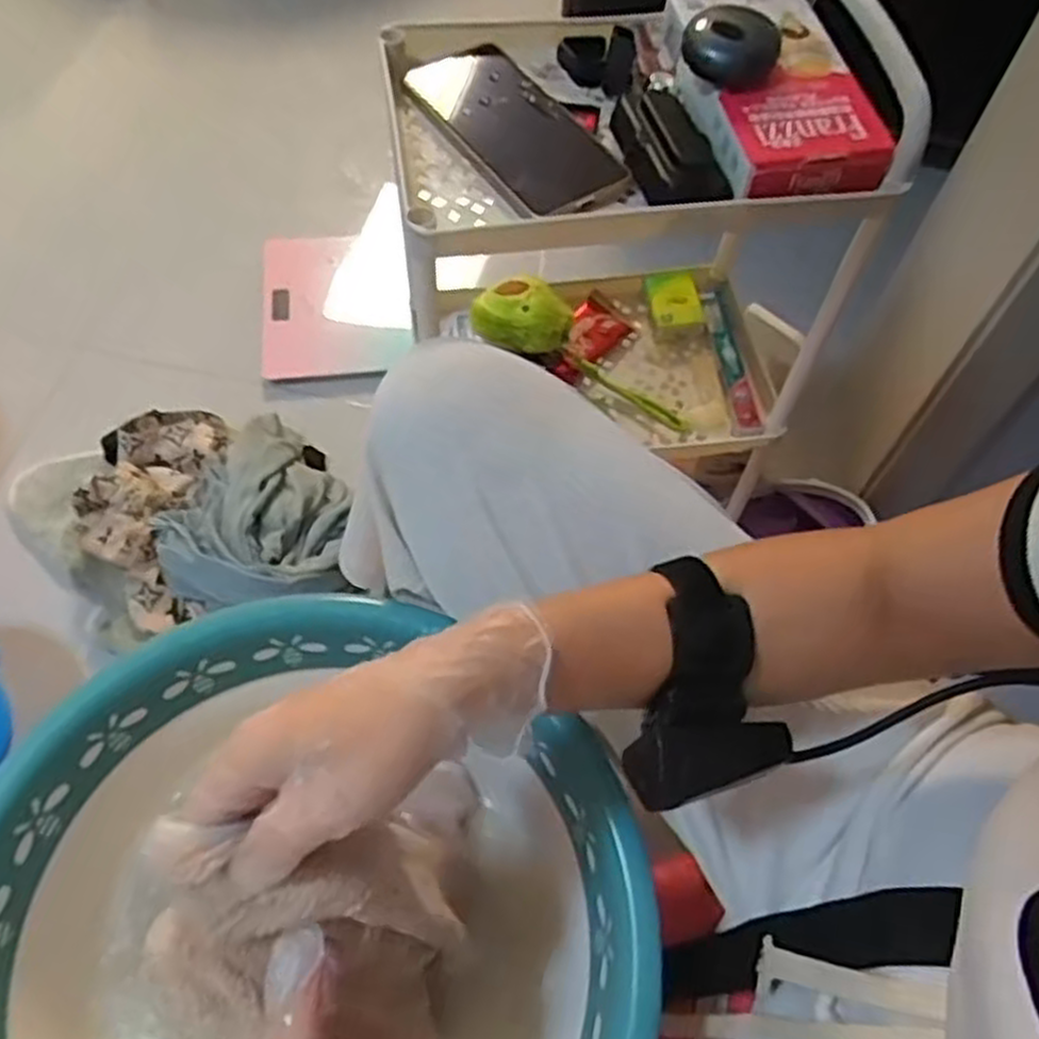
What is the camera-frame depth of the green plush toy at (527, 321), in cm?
75.8
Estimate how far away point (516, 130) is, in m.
0.54
